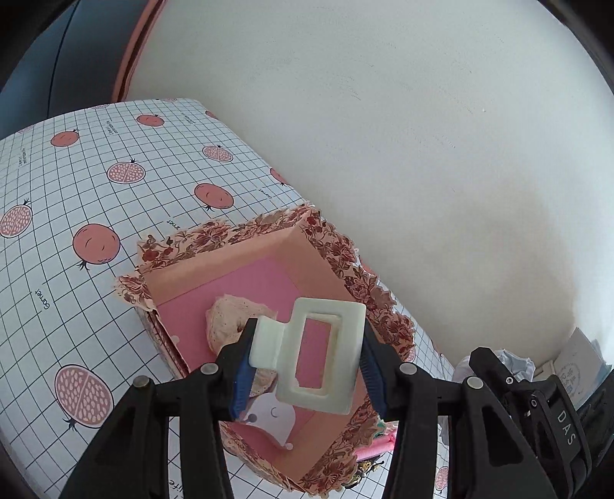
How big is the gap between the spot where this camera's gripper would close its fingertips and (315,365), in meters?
0.203

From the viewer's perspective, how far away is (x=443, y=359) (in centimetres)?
51.4

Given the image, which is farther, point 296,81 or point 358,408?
point 296,81

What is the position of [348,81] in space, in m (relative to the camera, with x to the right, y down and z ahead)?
(0.099, -0.424, 0.420)

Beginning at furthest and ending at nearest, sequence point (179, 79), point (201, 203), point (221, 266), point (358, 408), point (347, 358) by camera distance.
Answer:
point (179, 79) → point (201, 203) → point (221, 266) → point (358, 408) → point (347, 358)

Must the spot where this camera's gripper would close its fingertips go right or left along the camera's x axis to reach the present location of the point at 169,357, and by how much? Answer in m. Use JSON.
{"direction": "left", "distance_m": 0.107}

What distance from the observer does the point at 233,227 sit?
21.3 cm

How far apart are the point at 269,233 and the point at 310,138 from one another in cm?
36.8

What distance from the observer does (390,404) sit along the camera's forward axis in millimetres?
64

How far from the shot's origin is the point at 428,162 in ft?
1.400

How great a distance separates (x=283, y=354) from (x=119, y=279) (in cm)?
13.3

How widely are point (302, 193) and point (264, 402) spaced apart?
509 mm

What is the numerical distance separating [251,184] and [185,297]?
0.949ft

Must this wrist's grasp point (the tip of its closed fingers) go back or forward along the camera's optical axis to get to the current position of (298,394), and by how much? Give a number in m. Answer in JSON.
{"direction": "back", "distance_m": 0.040}

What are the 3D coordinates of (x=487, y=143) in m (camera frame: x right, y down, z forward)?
(0.384, -0.254, 0.338)

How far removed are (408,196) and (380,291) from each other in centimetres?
30.1

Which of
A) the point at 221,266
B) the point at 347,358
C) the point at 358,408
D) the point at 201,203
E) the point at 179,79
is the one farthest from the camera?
the point at 179,79

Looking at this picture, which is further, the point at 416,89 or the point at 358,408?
the point at 416,89

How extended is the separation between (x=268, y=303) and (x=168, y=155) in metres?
0.340

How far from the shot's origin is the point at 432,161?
0.422m

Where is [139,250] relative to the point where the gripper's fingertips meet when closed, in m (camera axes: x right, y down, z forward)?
(-0.127, -0.045, 0.017)

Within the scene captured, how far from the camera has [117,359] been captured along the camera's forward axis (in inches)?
6.54

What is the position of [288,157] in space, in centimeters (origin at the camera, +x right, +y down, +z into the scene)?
(-4.6, -28.1, 57.7)

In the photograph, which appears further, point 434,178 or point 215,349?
point 434,178

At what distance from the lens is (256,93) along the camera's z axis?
1.734 ft

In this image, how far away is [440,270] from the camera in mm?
510

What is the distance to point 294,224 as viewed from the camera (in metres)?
0.325
